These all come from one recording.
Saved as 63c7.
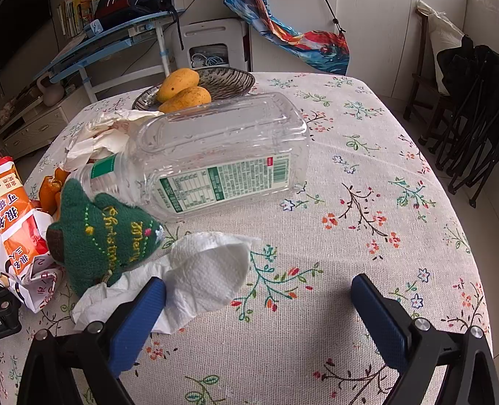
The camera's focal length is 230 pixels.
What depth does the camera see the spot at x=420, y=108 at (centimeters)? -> 92.9 cm
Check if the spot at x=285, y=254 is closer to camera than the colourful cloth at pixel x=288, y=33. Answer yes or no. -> Yes
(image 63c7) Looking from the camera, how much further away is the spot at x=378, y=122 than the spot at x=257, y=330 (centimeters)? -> 10.3 cm
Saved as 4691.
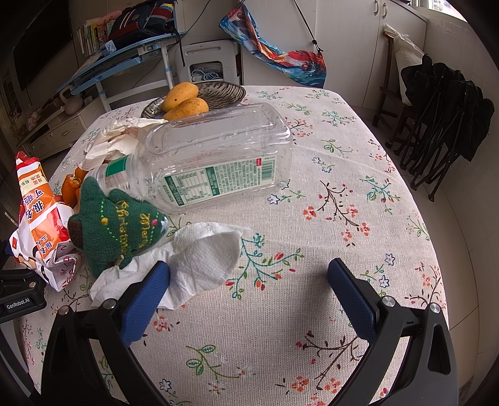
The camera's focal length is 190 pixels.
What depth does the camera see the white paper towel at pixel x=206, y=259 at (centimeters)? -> 10.0 cm
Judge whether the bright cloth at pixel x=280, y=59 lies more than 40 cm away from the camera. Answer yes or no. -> Yes
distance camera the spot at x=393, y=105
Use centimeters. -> 84.8 cm
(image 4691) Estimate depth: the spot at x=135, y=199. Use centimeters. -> 11.0 cm
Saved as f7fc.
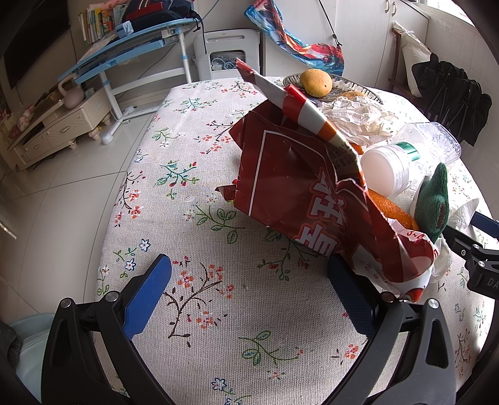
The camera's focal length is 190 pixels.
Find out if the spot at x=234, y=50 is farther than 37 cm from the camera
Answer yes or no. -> Yes
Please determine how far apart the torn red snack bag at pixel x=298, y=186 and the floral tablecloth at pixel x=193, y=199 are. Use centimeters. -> 8.4 cm
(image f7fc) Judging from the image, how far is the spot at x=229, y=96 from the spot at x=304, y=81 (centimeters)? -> 10.8 cm
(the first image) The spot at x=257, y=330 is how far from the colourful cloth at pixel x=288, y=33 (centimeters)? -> 109.7 cm
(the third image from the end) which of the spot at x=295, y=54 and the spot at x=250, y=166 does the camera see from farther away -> The spot at x=295, y=54
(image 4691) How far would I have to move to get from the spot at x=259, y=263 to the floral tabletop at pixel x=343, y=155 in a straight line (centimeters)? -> 13.6 cm
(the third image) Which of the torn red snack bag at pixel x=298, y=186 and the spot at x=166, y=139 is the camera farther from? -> The spot at x=166, y=139
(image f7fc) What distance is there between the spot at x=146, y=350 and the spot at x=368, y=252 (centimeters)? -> 13.9 cm
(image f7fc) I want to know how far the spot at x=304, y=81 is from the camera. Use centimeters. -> 22.4 cm
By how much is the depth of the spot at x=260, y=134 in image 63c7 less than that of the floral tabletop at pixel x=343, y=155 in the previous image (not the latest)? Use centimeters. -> 5.5 cm
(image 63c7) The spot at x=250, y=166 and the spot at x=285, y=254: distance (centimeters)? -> 5.3 cm
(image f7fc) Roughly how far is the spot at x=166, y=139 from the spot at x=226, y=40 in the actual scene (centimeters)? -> 97.3 cm
